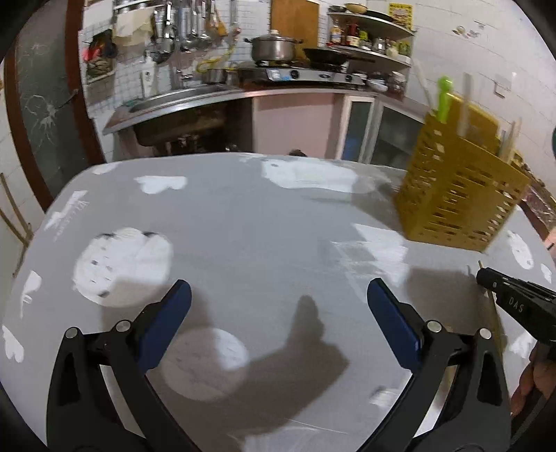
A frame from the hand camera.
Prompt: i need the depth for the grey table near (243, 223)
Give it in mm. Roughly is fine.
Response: Roughly 210 millimeters from the viewpoint.

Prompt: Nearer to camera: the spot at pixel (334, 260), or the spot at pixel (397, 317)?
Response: Pretty sure it's the spot at pixel (397, 317).

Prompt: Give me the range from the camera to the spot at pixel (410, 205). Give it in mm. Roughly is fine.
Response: 212 millimeters from the camera.

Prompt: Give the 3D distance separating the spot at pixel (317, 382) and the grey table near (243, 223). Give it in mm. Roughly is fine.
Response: Estimated: 156 millimeters.

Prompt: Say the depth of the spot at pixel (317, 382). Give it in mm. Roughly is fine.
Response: Approximately 111 millimeters.

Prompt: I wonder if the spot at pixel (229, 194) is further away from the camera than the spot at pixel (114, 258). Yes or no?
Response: yes

